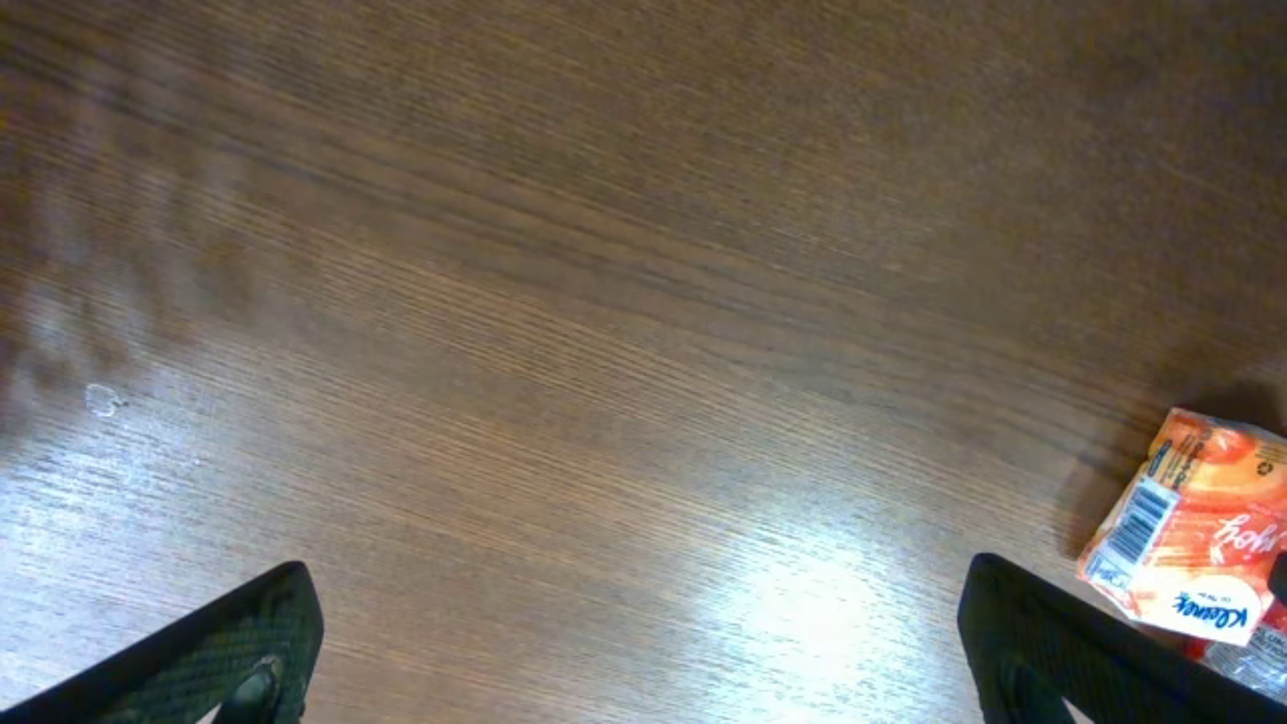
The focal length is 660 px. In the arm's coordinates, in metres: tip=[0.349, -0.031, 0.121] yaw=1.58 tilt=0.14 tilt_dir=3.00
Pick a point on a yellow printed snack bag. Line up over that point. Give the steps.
Yellow printed snack bag: at (1191, 535)
Spot straight below the gripper: (635, 340)
Error right in the image ≈ 0.195 m
Error up in the image ≈ -0.065 m
Image right, in the arm's axes = (cos(yaw), sin(yaw)) = (cos(1.58), sin(1.58)) = (-0.009, 1.000)
Image up, in the arm's axes = (-sin(yaw), cos(yaw)) = (-1.000, -0.009)
Move = error right × image right + error up × image up = 0.195 × (-0.009, 1.000) + (-0.065) × (-1.000, -0.009) = (0.063, 0.196) m
Target = tip + move = (0.349, -0.031) + (0.063, 0.196) = (0.412, 0.165) m
Length of the move = √(0.063² + 0.196²) = 0.206 m
Already lined up (within 0.02 m)? 0.206 ≥ 0.02, so no
